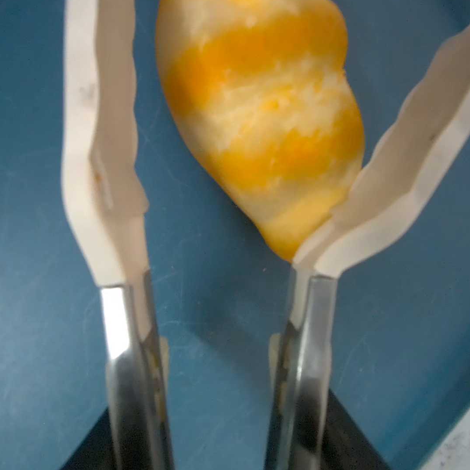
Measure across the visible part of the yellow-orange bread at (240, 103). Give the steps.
Actual span ≈ 5.2 cm
Edges: (173, 115), (348, 85)
Apparent span = √((348 − 173)² + (115 − 85)²) = 178 px
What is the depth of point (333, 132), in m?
0.085
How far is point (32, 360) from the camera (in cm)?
11.1
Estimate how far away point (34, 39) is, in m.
0.097
